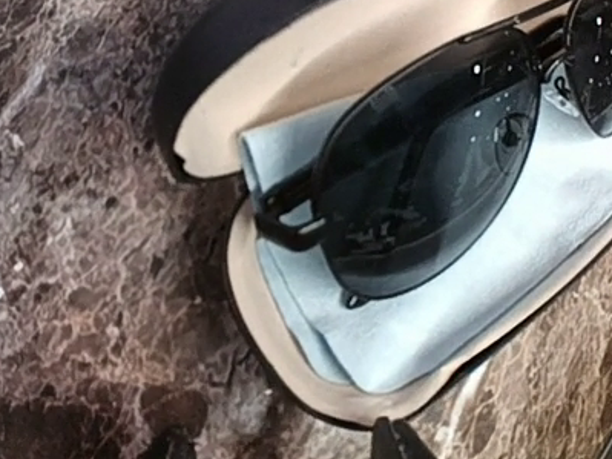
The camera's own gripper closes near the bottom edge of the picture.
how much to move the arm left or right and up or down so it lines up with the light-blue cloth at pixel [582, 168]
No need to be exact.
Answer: 3 inches to the right and 1 inch up.
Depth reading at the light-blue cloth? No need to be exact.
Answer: It's 5 inches away.
